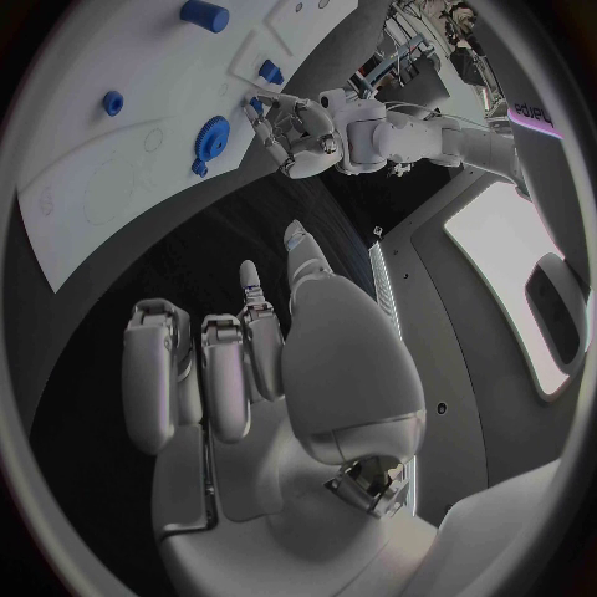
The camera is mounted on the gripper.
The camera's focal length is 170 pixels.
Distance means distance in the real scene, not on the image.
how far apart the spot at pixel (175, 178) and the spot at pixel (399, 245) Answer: 3296 mm
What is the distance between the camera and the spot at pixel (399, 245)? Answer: 2647 mm
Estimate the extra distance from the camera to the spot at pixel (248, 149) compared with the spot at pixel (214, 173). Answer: 73 mm
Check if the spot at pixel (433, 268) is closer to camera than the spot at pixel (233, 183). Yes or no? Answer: no
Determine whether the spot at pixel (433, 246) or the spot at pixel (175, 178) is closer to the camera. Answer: the spot at pixel (175, 178)
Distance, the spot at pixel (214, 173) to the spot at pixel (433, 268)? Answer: 2650 mm
